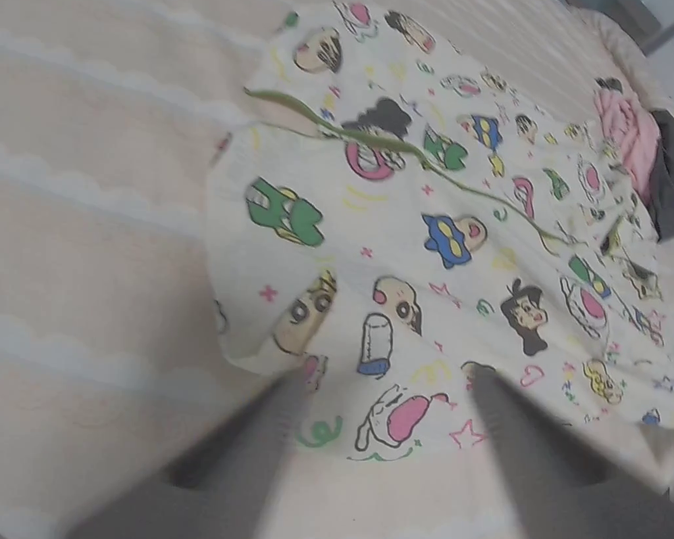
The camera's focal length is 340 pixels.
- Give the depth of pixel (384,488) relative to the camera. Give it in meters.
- Approximately 0.164 meters.
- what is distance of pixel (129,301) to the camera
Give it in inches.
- 5.9 inches or so.
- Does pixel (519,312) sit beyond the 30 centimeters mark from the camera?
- No.
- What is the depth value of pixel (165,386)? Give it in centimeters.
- It's about 14.6 centimeters away.
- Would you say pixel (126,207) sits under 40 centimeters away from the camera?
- Yes.
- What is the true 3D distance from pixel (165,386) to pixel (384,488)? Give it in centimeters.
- About 11.5 centimeters apart.
